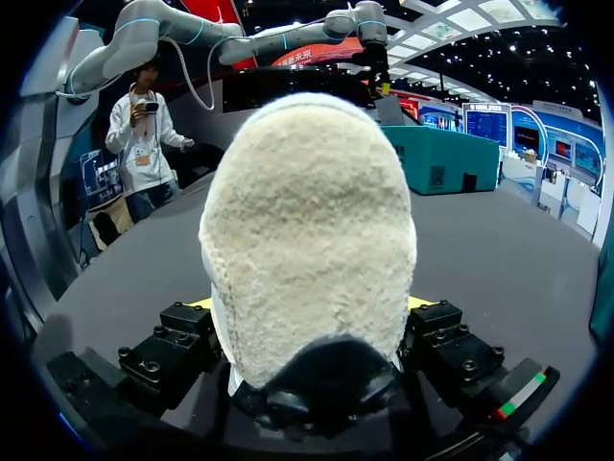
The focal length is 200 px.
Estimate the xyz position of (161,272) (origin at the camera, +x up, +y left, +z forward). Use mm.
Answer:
(-58, 171, 182)

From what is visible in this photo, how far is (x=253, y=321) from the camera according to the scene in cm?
5.0

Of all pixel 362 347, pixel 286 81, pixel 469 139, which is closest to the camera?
pixel 362 347

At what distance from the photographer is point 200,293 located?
0.156 meters

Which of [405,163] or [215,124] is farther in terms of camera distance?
[215,124]

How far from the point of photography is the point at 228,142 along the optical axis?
227.1 centimetres

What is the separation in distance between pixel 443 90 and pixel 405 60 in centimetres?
157.4

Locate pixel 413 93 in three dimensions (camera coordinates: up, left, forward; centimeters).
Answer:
(361.8, -288.7, 442.6)

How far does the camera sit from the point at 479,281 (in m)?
0.137

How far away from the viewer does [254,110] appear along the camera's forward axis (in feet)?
7.261

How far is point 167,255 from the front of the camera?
0.700 feet

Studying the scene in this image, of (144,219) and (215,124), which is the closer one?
(144,219)

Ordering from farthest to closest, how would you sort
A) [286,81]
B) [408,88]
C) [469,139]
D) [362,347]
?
[408,88] > [286,81] > [469,139] > [362,347]

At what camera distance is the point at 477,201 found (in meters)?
0.329

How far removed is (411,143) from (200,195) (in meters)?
0.520

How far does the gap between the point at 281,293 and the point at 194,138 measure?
2.843 metres

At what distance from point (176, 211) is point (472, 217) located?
0.571 m

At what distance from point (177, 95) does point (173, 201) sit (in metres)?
2.869

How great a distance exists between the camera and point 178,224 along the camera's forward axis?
0.306m

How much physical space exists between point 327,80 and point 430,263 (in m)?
2.787

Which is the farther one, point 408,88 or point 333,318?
point 408,88

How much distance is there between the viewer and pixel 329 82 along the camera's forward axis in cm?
222.8

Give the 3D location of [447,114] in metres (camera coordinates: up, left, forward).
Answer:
(3.217, -4.122, 4.520)
